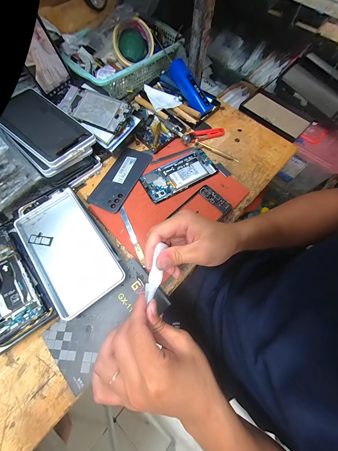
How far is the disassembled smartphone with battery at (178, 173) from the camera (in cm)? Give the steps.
Edge pixels: (146, 192), (210, 160)
Physical size across the view ≈ 14.7 cm
Size in the image = sqrt((210 - 146)^2 + (192 - 160)^2) = 72 px
Focal length ≈ 180 px
Depth = focal length * physical size / size in the image = 180 * 14.7 / 72 = 36.8 cm
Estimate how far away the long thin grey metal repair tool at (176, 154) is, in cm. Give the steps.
Edge pixels: (149, 163), (197, 147)
Physical size across the view ≈ 11.2 cm
Size in the image = sqrt((197 - 149)^2 + (163 - 147)^2) = 51 px
Depth = focal length * physical size / size in the image = 180 * 11.2 / 51 = 39.5 cm
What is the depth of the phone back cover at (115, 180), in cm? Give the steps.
Edge pixels: (137, 151), (101, 208)
Physical size across the view ≈ 14.2 cm
Size in the image = sqrt((137 - 101)^2 + (208 - 151)^2) = 67 px
Depth = focal length * physical size / size in the image = 180 * 14.2 / 67 = 38.1 cm
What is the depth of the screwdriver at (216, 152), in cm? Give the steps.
Edge pixels: (193, 140), (238, 162)
Physical size across the view ≈ 11.4 cm
Size in the image = sqrt((238 - 193)^2 + (162 - 140)^2) = 50 px
Depth = focal length * physical size / size in the image = 180 * 11.4 / 50 = 41.0 cm
